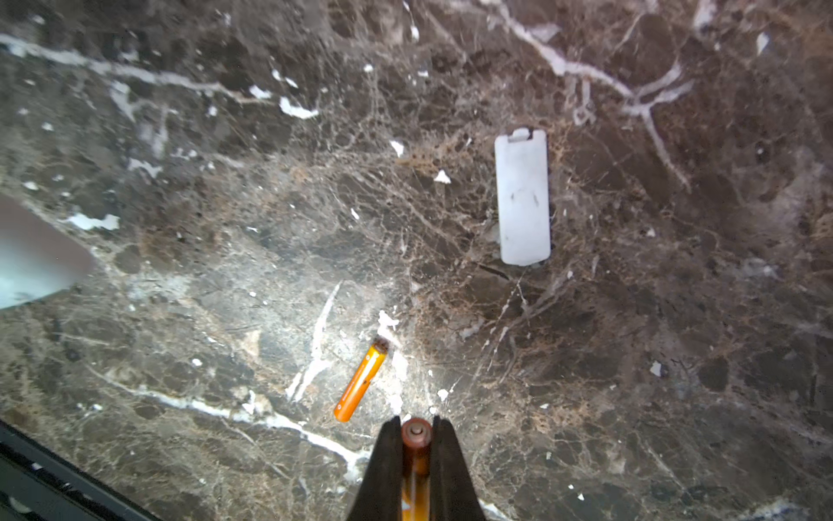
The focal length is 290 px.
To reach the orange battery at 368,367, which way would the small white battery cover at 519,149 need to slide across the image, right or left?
Left
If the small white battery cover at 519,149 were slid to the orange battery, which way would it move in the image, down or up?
Down
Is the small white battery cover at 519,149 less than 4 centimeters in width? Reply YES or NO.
YES
